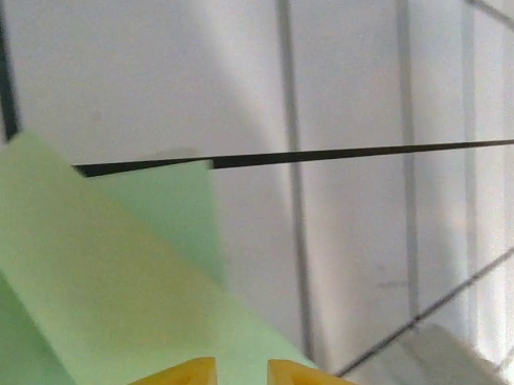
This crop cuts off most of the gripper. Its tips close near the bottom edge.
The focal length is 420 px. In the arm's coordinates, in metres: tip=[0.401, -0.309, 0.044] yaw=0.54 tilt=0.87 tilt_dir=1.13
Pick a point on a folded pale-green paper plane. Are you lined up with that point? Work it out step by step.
Folded pale-green paper plane: pixel (59, 320)
Spot straight below the gripper: (154, 344)
Gap right in the image ≈ -0.026 m
Gap up in the image ≈ 0.011 m
Image right, in the arm's axes = (cos(yaw), sin(yaw)) = (cos(0.54), sin(0.54)) = (0.858, 0.514)
Image up, in the arm's axes = (-sin(yaw), cos(yaw)) = (-0.514, 0.858)
Move = gap right × image right + gap up × image up = -0.026 × (0.858, 0.514) + 0.011 × (-0.514, 0.858) = (-0.028, -0.004) m
Target = tip + move = (0.401, -0.309) + (-0.028, -0.004) = (0.373, -0.313) m
Length of the move = √((-0.028)² + (-0.004)²) = 0.028 m
Lined up (within 0.02 m)? 0.028 ≥ 0.02, so no
